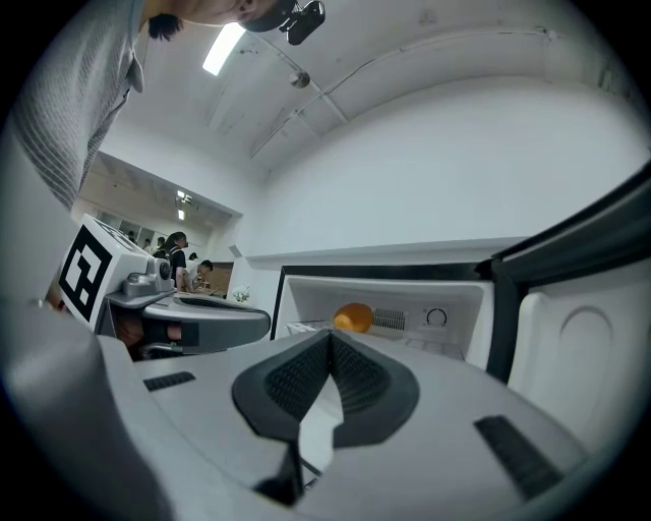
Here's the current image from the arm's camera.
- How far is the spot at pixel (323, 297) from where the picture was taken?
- 46 cm
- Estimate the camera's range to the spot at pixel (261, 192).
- 256 cm
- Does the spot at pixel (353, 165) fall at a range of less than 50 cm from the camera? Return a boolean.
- false
